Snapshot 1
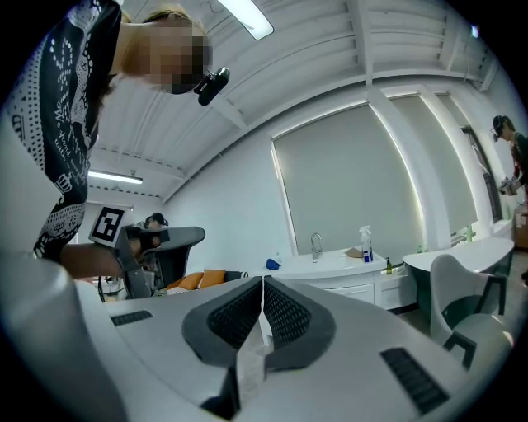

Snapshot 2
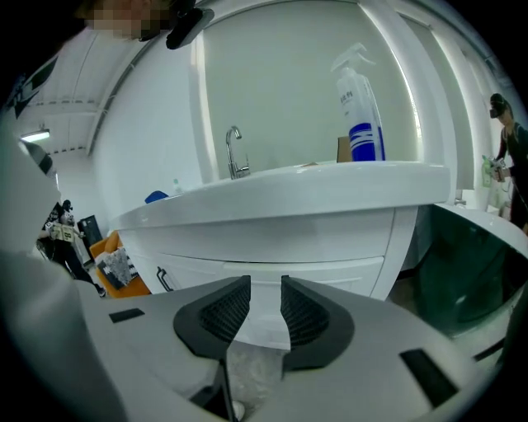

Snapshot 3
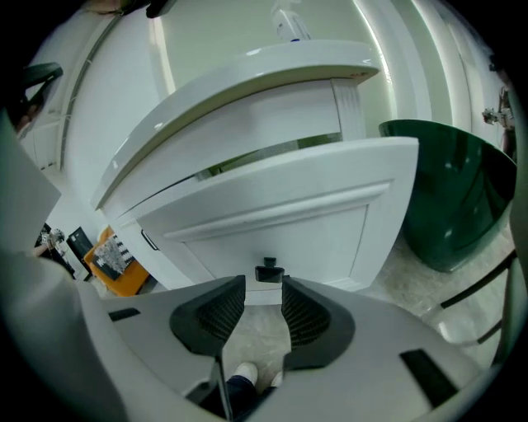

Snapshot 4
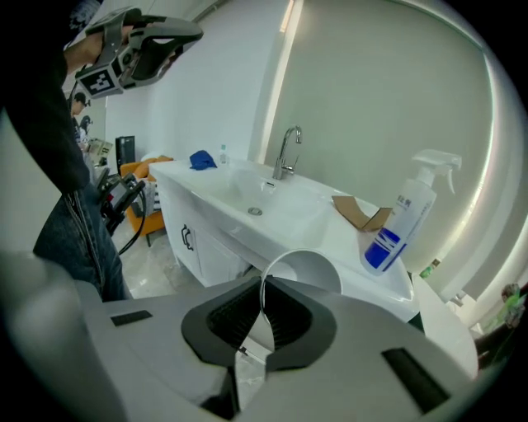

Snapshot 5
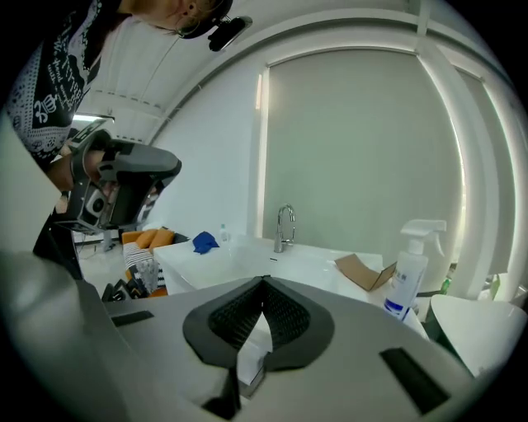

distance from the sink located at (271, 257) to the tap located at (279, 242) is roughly 0.3 feet
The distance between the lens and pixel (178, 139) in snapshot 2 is 2.1 feet.
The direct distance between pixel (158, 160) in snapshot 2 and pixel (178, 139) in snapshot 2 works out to 0.9 feet.
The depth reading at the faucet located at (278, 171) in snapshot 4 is 1.9 feet.
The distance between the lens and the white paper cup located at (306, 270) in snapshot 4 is 0.4 feet.
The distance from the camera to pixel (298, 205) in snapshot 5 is 2.6 feet.
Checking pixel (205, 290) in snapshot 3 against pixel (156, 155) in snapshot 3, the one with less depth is pixel (205, 290) in snapshot 3.
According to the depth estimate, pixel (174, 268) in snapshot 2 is 1.0 feet from the camera.
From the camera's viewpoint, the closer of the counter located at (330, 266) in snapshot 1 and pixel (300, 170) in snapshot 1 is the counter located at (330, 266) in snapshot 1.
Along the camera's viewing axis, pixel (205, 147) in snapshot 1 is 6.6 feet out.
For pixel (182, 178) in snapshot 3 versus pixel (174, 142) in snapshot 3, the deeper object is pixel (182, 178) in snapshot 3.
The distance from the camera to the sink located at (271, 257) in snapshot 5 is 2.0 feet.
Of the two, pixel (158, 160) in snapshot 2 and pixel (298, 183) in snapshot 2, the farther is pixel (158, 160) in snapshot 2.
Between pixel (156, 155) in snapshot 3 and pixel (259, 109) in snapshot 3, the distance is 0.8 feet.
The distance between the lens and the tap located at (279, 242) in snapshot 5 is 2.1 feet.
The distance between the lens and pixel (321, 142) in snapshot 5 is 2.3 feet.
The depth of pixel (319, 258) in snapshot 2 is 0.6 feet.
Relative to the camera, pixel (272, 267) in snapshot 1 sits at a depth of 3.6 feet.
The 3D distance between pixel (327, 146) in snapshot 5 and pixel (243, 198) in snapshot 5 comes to 2.1 feet.
